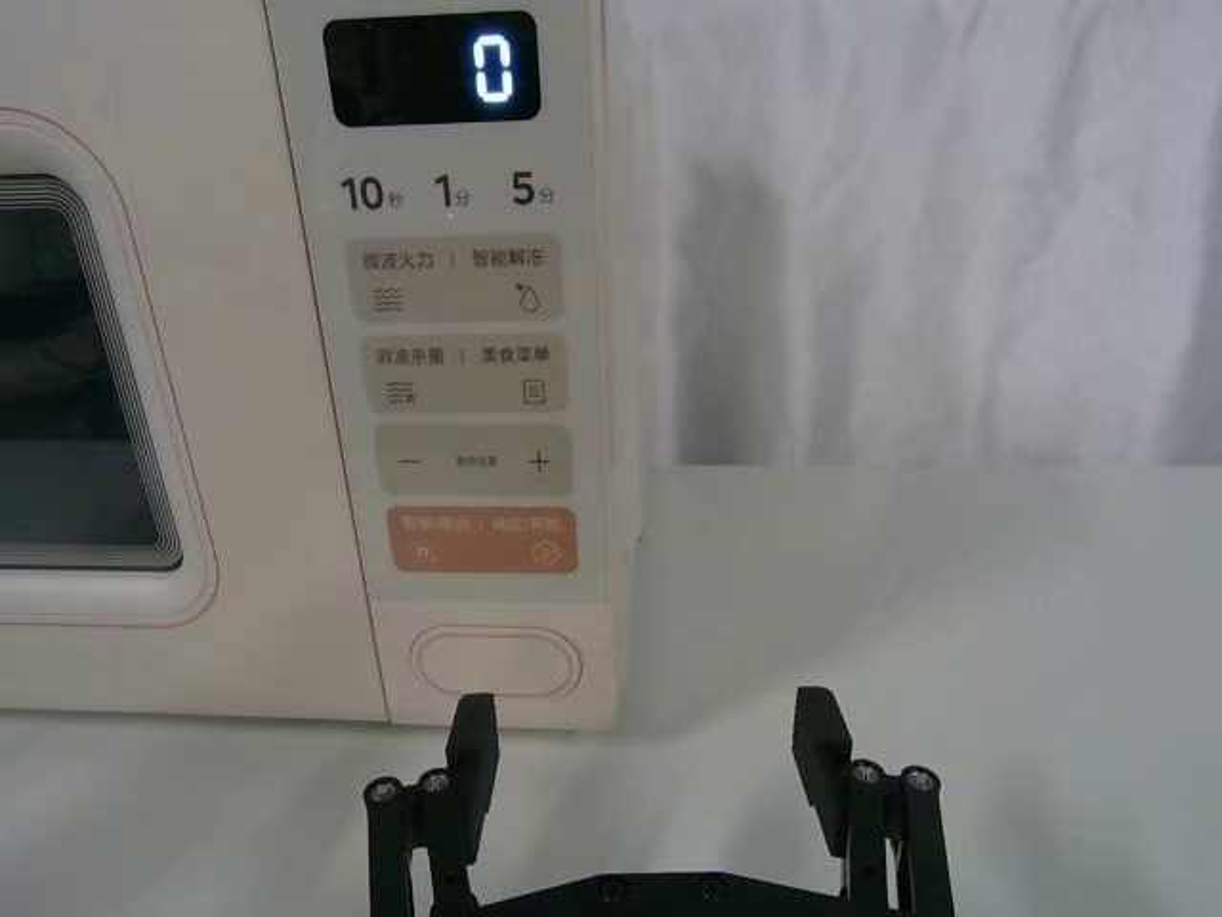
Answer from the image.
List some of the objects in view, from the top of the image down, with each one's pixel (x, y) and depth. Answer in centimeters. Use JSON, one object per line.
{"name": "white curtain", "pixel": [892, 232], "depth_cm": 51.8}
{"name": "white microwave oven", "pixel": [319, 375], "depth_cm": 21.5}

